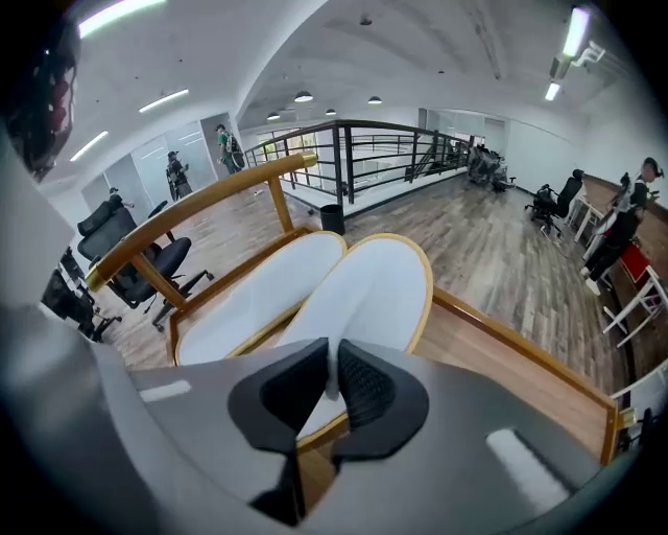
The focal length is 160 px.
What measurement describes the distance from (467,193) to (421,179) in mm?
915

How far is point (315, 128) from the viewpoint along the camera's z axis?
1.37 m

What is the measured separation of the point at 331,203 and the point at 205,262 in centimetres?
165.0

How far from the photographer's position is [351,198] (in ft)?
5.83

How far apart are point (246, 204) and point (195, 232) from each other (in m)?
1.03

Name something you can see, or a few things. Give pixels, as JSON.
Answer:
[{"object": "table", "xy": [491, 366]}, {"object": "rail", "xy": [184, 205]}]

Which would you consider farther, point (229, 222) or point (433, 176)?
point (433, 176)

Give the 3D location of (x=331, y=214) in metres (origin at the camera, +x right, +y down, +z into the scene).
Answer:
(-0.031, -0.402, 1.359)

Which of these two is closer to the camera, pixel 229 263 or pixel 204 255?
pixel 229 263

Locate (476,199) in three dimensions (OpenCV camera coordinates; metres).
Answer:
(2.460, -1.064, 2.085)

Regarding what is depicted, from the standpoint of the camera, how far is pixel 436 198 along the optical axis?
6.863 ft

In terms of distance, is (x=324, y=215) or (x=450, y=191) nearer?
(x=324, y=215)

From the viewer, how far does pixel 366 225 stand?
1612 mm

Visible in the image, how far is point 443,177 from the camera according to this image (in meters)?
2.85

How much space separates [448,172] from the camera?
316.3cm

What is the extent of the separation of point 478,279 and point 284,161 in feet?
4.57

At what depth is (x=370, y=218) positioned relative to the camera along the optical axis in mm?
1709

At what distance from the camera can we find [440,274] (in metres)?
1.02
